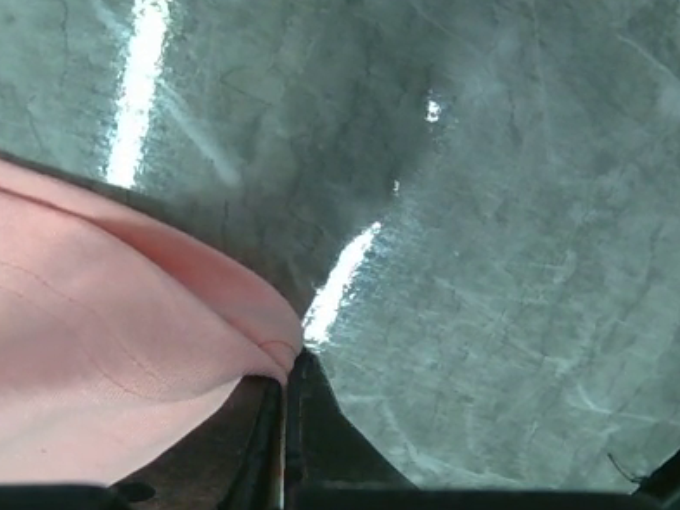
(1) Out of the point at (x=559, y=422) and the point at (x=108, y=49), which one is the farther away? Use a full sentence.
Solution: Ranking the point at (x=559, y=422) and the point at (x=108, y=49) by depth, the farther comes out as the point at (x=559, y=422).
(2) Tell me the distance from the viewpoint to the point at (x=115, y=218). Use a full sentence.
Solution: From where the picture was taken, the point at (x=115, y=218) is about 14.8 cm away.
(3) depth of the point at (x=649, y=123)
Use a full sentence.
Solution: In this image, the depth of the point at (x=649, y=123) is roughly 13.5 cm.
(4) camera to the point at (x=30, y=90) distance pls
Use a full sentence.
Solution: From where the picture was taken, the point at (x=30, y=90) is about 13.2 cm away.
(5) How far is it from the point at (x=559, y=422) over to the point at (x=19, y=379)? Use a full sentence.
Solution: The 3D distance between the point at (x=559, y=422) and the point at (x=19, y=379) comes to 14.7 cm.
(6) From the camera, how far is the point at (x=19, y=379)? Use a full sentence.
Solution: Relative to the camera, the point at (x=19, y=379) sits at a depth of 17.9 cm.
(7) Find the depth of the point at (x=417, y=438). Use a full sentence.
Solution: The depth at the point at (x=417, y=438) is 18.9 cm.
